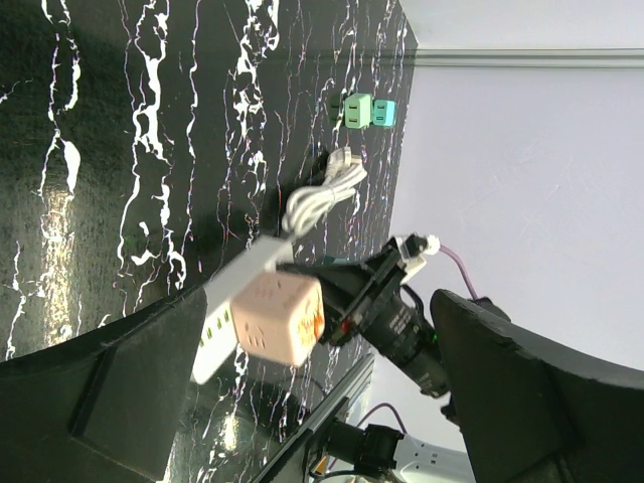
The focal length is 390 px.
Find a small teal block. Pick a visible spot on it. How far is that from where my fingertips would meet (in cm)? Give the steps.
Where the fingertips would meet: at (318, 296), depth ≈ 14.9 cm
Small teal block: at (383, 108), depth ≈ 64.7 cm
Forward = object depth − fingertip depth = 64.7 − 14.9 = 49.8 cm
Right of the fingertips ≈ 10.2 cm
Down from the fingertips ≈ -24.6 cm
Distance = √(forward² + right² + down²) = √(49.8² + 10.2² + (-24.6)²) = 56.5 cm
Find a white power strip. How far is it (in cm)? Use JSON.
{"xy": [217, 342], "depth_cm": 31.7}
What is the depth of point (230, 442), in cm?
42.3
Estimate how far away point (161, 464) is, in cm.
10.9
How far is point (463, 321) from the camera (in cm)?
11.7
